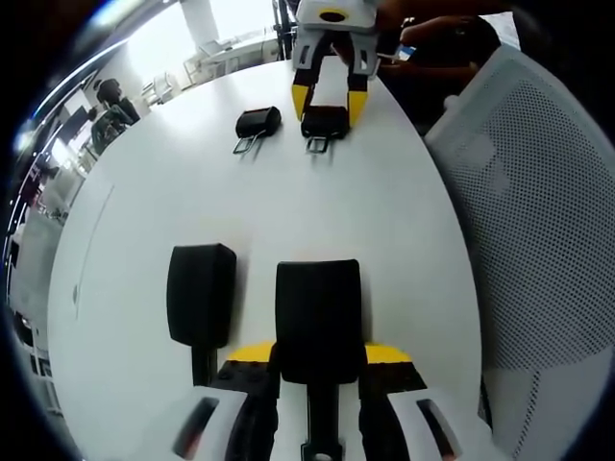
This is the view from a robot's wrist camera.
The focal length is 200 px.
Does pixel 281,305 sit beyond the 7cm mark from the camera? yes
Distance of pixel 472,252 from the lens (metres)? ~0.153m
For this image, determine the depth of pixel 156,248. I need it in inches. ~6.4in
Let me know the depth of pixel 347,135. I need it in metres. ~0.201m
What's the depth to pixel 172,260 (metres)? ~0.123m
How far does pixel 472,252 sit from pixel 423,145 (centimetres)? ~12.9cm
